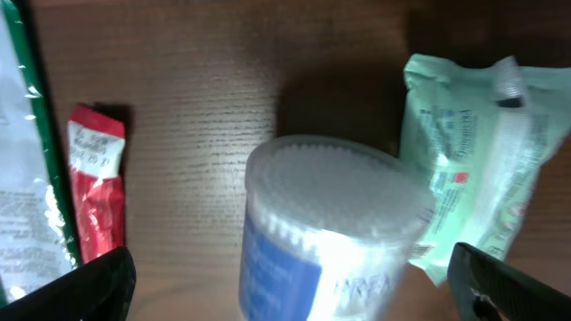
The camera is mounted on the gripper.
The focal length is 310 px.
[request] From the tips of the fingers, how far is it to the pale-green ZAPPY LIFESTYLE pack located at column 492, row 116 (inches)? A rough figure will do. Digits only.
[reply] 4
